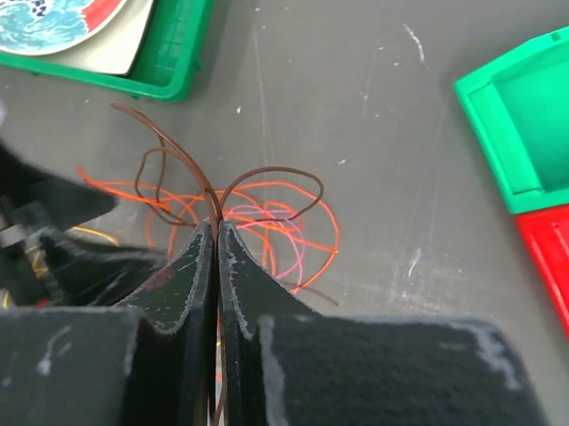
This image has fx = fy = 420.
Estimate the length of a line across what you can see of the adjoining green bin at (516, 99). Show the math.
Actual size ≈ 12.7 cm
Edges: (511, 50), (511, 211)
Apparent size = 211 − 50 = 161 px
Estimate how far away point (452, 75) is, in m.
0.39
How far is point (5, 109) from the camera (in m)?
0.47
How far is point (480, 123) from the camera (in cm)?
34.4
